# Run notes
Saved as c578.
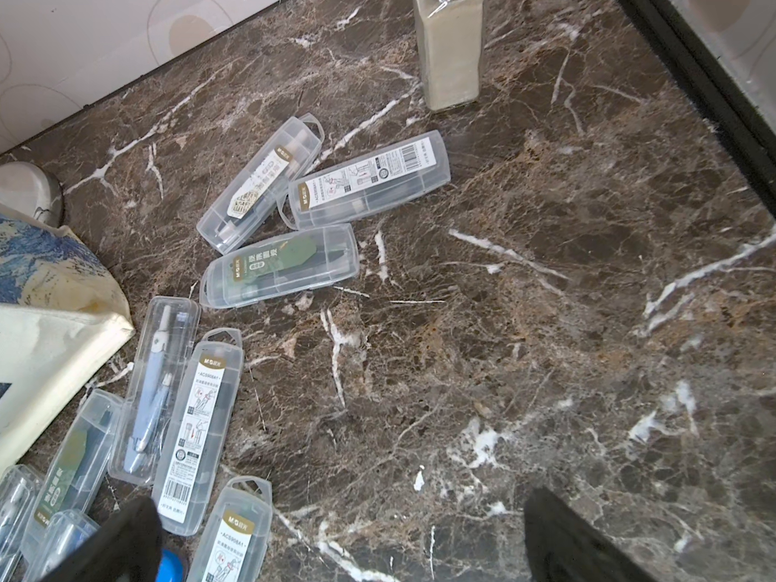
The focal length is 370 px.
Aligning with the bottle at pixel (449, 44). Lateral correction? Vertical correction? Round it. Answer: right by 3 inches, up by 5 inches
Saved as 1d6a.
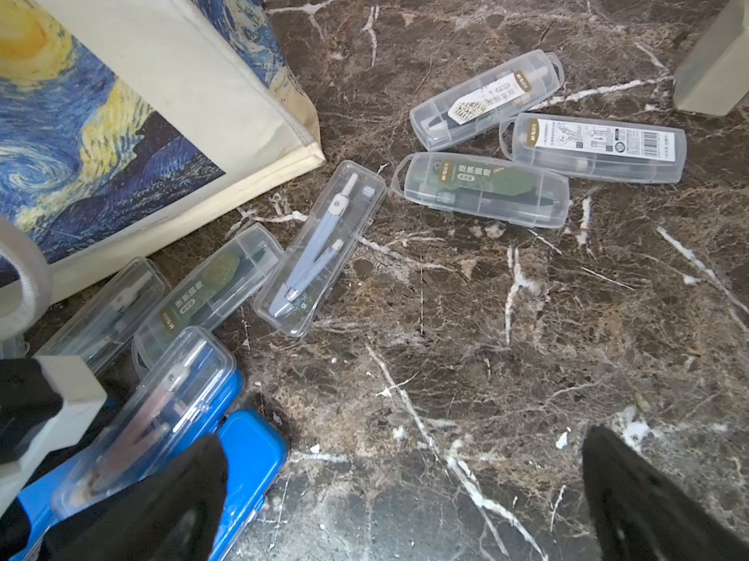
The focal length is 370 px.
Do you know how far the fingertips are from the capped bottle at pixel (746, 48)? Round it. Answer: 13 inches
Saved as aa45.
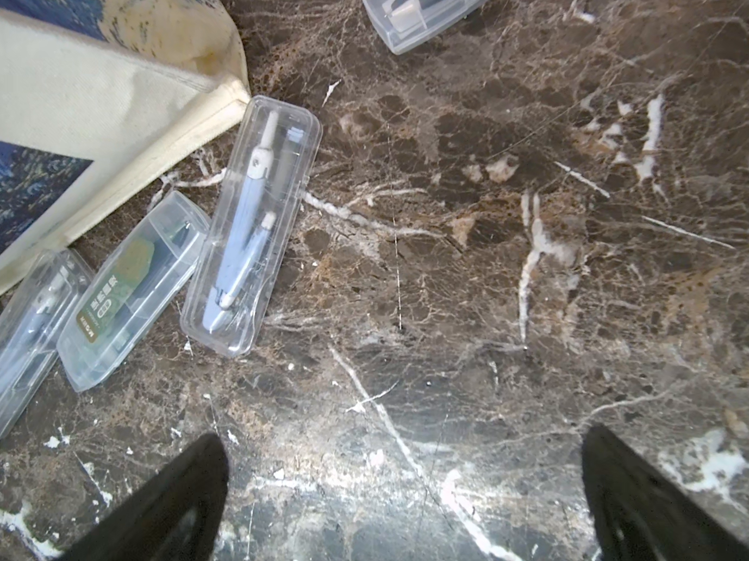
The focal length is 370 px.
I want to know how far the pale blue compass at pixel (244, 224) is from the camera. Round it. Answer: 8 inches
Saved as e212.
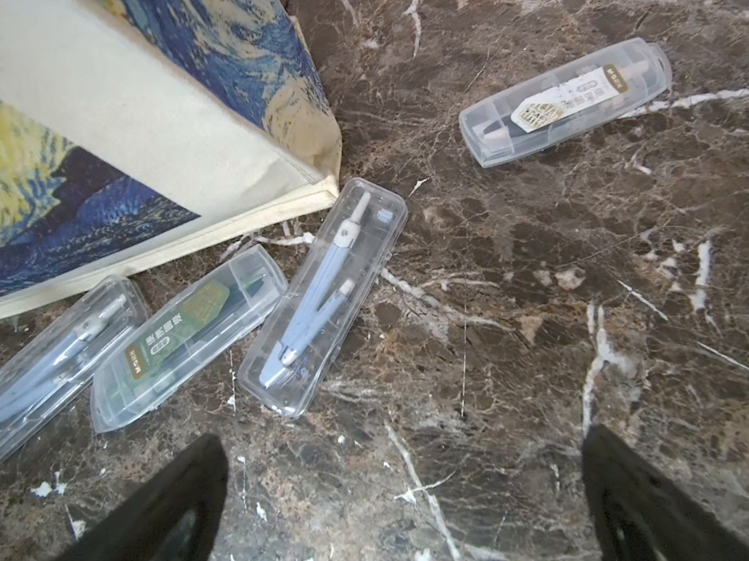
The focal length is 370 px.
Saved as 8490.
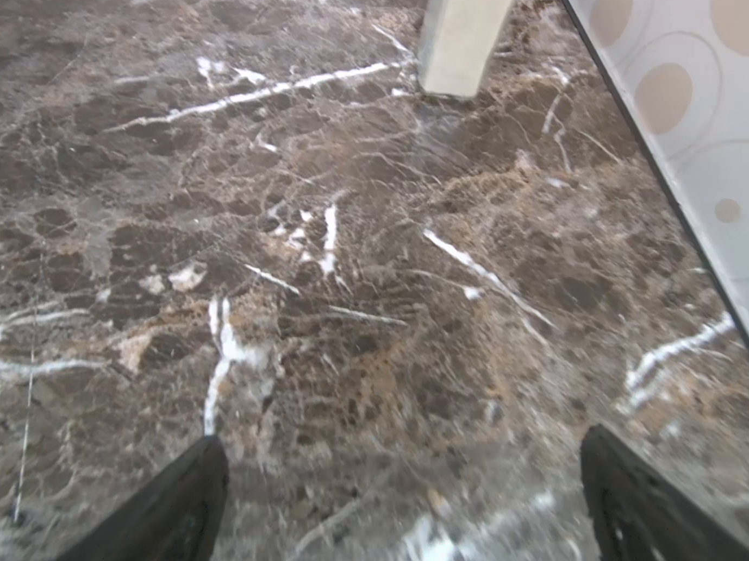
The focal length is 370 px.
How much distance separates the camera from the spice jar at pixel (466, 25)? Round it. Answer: 8 inches
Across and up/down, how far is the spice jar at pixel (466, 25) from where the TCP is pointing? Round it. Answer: right by 1 inch, up by 4 inches
